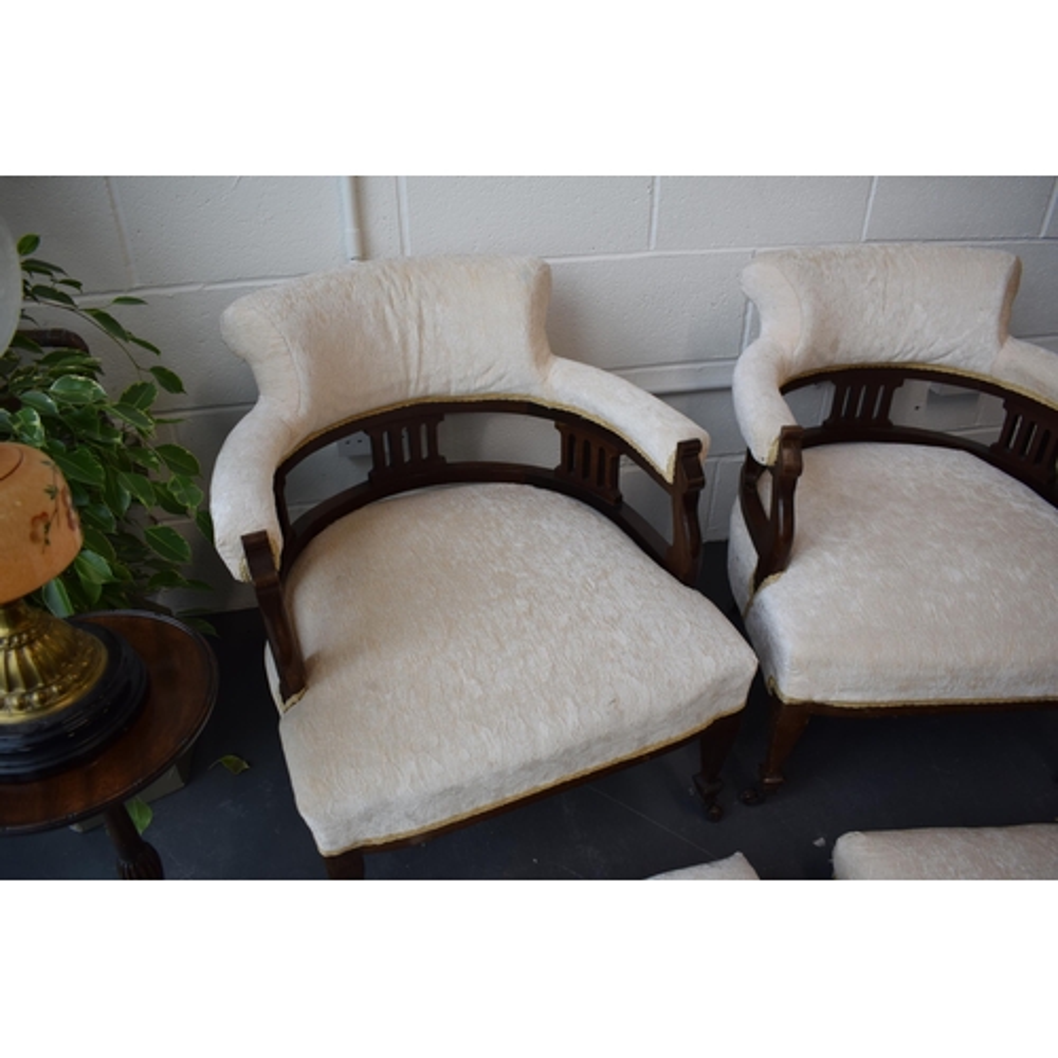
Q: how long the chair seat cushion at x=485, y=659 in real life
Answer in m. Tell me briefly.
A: around 0.5 metres
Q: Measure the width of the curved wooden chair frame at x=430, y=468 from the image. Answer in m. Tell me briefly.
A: Best guess: 0.6 metres.
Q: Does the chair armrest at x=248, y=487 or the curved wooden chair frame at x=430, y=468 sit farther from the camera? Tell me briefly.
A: the curved wooden chair frame
